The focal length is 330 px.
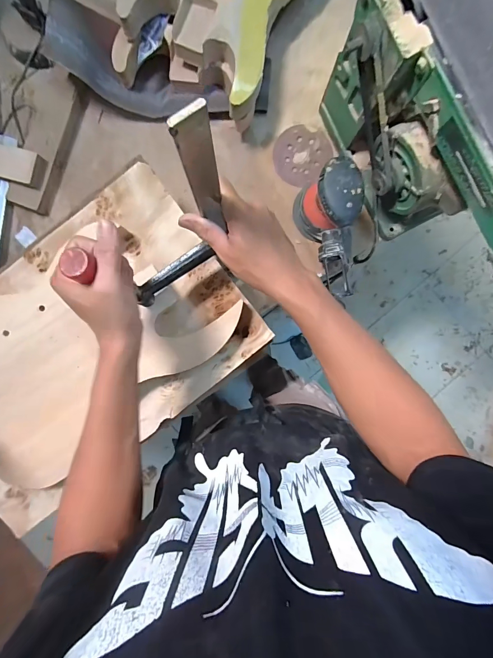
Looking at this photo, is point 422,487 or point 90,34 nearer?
point 422,487

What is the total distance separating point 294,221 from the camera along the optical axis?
666 millimetres

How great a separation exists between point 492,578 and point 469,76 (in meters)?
0.511

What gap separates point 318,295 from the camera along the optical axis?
1.172ft

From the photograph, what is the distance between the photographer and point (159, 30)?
596 mm

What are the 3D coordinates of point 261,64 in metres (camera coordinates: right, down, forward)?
(0.025, -0.446, 0.562)

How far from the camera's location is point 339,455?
1.135 ft

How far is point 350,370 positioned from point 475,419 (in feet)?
4.665

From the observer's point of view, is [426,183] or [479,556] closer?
[479,556]

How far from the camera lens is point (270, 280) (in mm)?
346

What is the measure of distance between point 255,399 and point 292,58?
26.60 inches

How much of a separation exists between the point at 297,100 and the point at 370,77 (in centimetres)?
22.9

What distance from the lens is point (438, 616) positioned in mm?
171

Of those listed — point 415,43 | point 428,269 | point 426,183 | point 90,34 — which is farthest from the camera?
point 428,269

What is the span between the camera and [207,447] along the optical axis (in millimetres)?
413

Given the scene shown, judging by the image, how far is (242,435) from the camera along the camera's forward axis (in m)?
0.401

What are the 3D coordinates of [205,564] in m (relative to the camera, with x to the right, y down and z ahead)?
(-0.029, 0.167, 0.236)

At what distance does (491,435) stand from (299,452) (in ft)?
4.790

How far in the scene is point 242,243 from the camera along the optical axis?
0.337 metres

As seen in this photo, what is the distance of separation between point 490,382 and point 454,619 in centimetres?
151.6

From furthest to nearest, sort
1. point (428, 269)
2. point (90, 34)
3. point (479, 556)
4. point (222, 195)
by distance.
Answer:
point (428, 269), point (90, 34), point (222, 195), point (479, 556)

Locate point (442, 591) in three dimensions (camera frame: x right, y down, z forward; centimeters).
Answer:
(10.9, 14.6, 18.5)

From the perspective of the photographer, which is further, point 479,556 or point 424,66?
point 424,66
